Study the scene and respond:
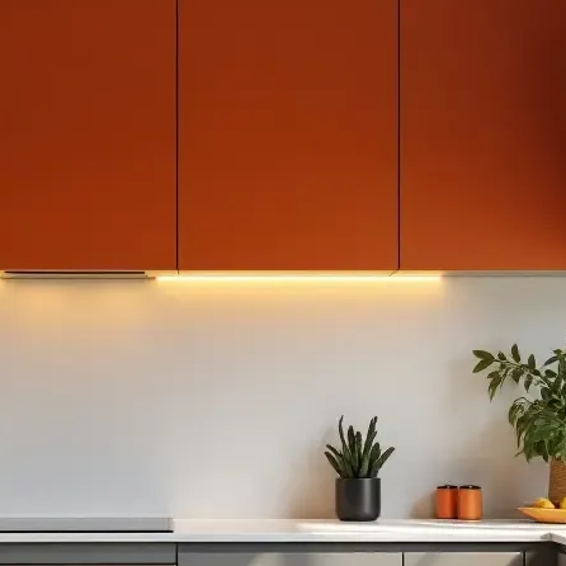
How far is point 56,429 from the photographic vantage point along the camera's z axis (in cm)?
434

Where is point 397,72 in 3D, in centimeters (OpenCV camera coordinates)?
(32, -57, 415)

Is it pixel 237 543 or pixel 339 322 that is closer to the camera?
pixel 237 543

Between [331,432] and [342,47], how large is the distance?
1110mm

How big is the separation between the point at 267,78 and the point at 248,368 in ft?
2.80

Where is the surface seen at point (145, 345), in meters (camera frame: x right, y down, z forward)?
(-0.41, 0.19, 4.38)

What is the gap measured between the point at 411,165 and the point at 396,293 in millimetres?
463

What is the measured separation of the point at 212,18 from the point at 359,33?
406 mm

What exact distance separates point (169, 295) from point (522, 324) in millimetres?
1053

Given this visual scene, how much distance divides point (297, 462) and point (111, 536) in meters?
0.80

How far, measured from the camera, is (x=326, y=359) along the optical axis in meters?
4.40

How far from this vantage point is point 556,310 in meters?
4.44

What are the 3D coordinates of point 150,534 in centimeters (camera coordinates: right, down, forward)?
(-34, 64, 373)

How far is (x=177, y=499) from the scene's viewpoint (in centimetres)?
434

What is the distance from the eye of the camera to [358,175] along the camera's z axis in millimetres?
4114

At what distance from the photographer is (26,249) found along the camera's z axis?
4.07 metres

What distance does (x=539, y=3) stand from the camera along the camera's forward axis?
417 centimetres

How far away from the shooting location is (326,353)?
440cm

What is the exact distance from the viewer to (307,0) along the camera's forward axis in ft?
13.6
